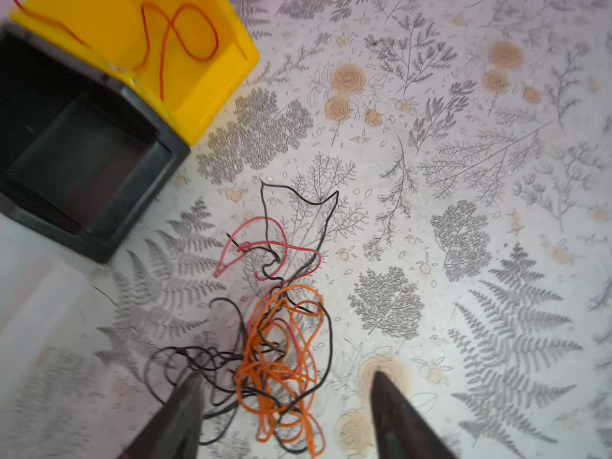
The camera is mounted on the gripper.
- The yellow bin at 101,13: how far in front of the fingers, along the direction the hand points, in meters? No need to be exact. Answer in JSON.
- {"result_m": 0.29}
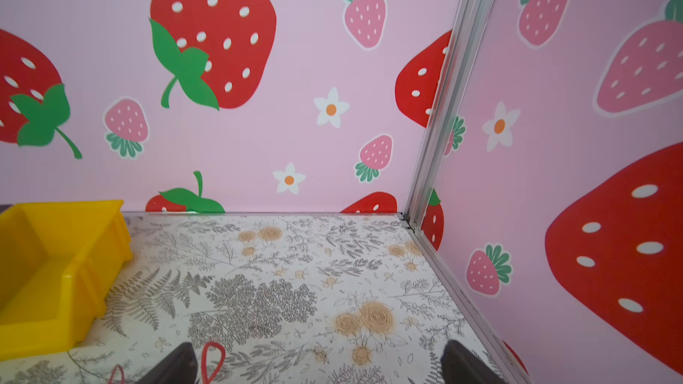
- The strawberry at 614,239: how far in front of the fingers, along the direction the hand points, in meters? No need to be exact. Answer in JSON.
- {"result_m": 0.13}
